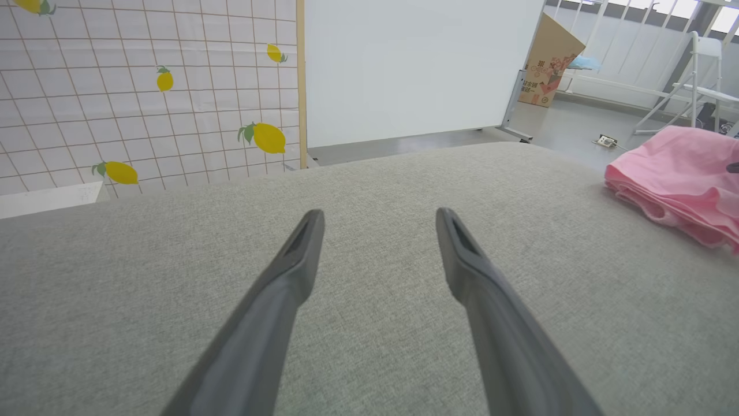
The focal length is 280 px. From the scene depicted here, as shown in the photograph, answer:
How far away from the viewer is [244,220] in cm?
21.4

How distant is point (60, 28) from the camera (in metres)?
0.452

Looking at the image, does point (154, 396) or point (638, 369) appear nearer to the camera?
point (154, 396)

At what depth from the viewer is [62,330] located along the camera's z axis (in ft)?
0.410

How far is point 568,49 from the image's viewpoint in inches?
79.52

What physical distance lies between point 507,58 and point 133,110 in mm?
1346

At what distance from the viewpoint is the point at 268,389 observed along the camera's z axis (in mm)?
62

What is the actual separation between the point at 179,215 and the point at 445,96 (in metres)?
1.134

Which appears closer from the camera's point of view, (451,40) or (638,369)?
(638,369)

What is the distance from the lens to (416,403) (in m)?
0.119

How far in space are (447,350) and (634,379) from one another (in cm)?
10.3

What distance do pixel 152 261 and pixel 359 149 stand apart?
0.958 meters

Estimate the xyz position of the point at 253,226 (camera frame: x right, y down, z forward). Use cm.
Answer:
(-8.6, 2.3, 20.9)

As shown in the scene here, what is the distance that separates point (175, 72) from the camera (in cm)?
57.1

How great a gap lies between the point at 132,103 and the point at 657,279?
83.6cm

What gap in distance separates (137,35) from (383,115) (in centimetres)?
73.5

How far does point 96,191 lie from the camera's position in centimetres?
57.6

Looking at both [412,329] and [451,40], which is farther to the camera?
[451,40]

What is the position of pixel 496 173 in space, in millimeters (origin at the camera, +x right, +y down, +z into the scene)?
(157, -28, 343)

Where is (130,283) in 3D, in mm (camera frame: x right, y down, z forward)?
(-134, 50, 153)

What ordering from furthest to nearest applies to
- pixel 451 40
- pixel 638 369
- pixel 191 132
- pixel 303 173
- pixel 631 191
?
pixel 451 40 → pixel 191 132 → pixel 631 191 → pixel 303 173 → pixel 638 369

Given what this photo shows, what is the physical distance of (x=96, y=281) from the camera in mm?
151

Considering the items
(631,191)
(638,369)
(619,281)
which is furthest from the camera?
(631,191)
